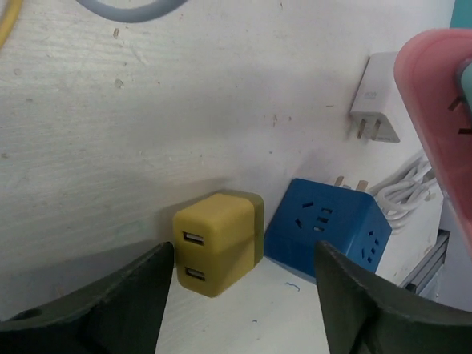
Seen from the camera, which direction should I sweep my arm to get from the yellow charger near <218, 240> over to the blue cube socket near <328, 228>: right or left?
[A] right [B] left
A

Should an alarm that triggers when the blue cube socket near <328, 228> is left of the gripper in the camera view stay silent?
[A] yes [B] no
A

